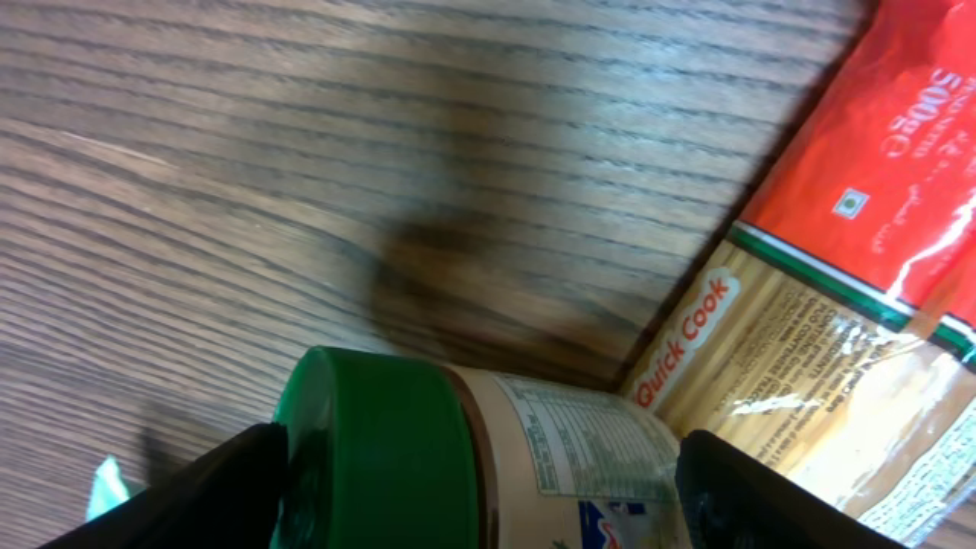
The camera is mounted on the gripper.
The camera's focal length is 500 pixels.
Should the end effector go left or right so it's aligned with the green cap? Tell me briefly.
In this image, the green cap sits on the gripper's left.

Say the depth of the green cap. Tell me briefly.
Measured from the camera, the green cap is 0.073 m away.

